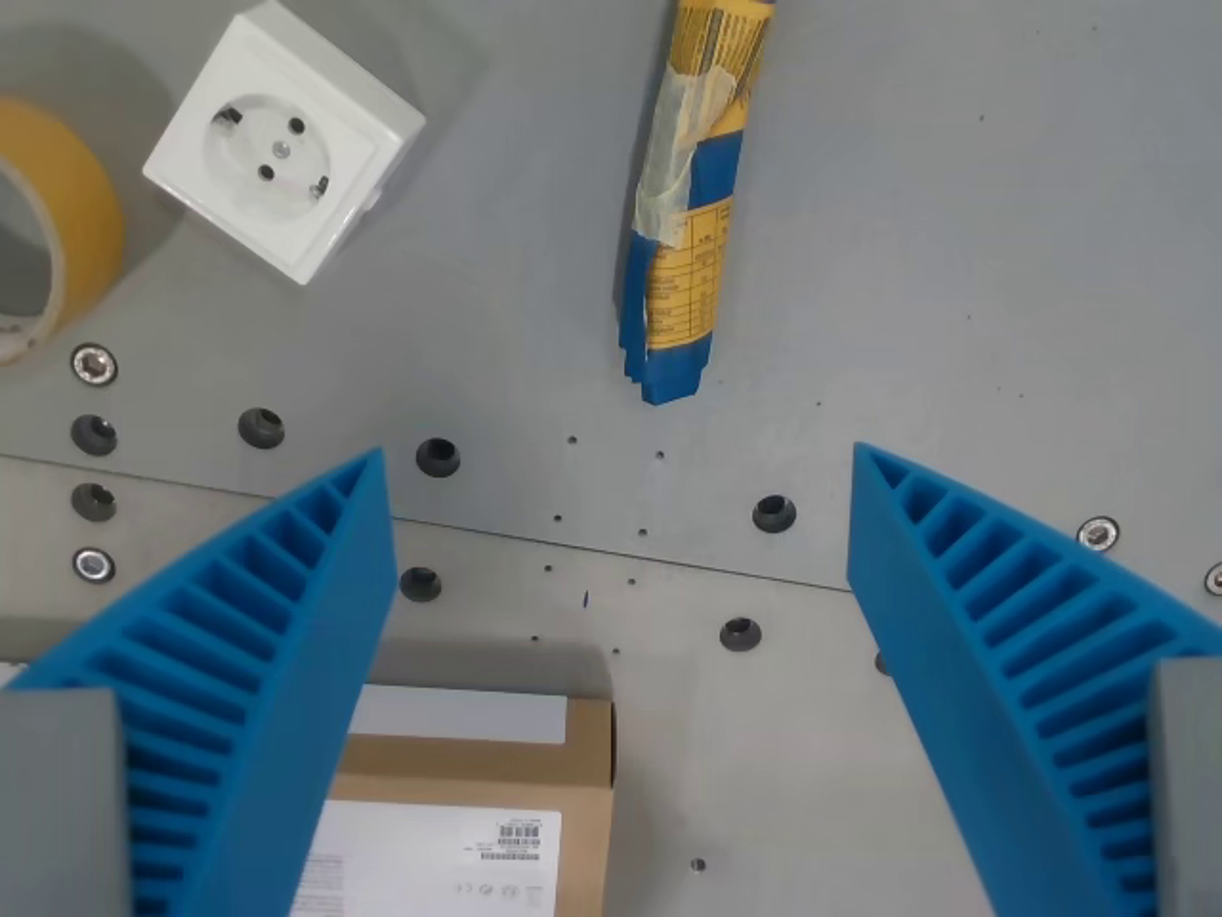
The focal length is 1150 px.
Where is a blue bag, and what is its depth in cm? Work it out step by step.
Location: (690, 211)
Endpoints: (635, 187), (731, 206)
Size in the image = √((731 - 635)² + (206 - 187)²) = 98 px
Real size ≈ 3.6 cm
Depth = focal length × real size / size in the image = 1150 × 3.6 / 98 = 42.2 cm
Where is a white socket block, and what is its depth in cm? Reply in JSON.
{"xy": [283, 140], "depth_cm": 38.2}
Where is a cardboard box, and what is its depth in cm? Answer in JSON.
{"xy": [478, 803], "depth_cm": 46.4}
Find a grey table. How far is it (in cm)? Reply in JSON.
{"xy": [955, 230], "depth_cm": 43.0}
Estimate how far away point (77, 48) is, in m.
0.400
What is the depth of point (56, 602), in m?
0.498
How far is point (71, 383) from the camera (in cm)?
45.5
